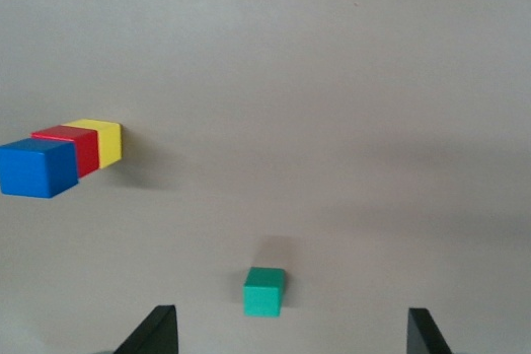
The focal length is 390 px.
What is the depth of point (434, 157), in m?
0.52
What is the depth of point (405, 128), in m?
0.51
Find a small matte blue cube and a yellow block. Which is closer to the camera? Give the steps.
Small matte blue cube: pixel (34, 167), depth ≈ 38.3 cm
Yellow block: pixel (109, 132), depth ≈ 49.4 cm
Compare the depths: 38.3 < 49.4
Answer: small matte blue cube
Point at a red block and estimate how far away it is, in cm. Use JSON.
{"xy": [84, 138], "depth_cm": 44.5}
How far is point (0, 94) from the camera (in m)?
0.51
